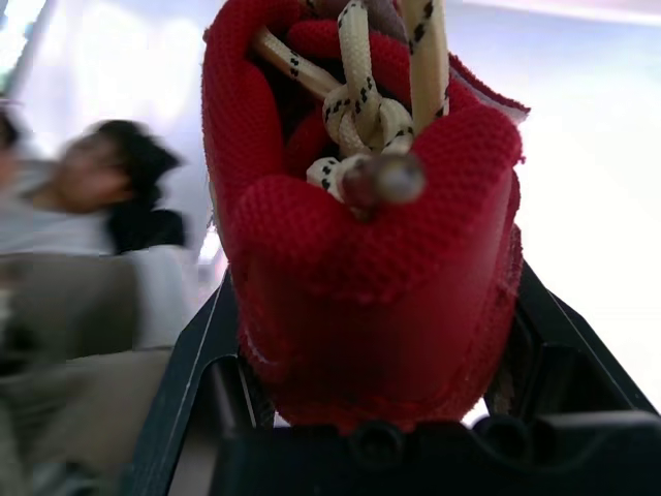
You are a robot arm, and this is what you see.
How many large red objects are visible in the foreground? There is one large red object in the foreground.
what is distance of the red shoe at pixel x=364, y=258 to the camera
Measure in meters. A rough figure will do. About 0.06 meters.
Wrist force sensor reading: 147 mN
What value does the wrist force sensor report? 147 mN.
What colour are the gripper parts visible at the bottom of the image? Black.
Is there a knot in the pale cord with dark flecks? Yes, there is.
What distance is the spot at x=402, y=399 from the camera at in meters? A rough figure will do. About 0.06 meters.
